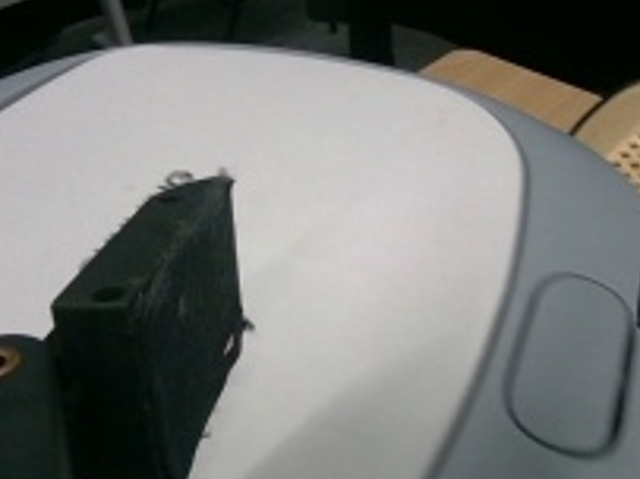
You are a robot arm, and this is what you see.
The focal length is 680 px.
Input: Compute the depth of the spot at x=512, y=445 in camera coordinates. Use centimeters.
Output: approximately 10.9 cm
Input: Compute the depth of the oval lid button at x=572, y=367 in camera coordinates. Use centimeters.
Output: approximately 11.9 cm
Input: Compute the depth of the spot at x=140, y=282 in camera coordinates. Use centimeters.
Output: approximately 7.6 cm
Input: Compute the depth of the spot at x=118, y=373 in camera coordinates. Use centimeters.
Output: approximately 7.4 cm
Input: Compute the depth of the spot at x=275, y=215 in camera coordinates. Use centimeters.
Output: approximately 16.0 cm
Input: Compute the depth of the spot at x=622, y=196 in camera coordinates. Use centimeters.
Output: approximately 15.8 cm
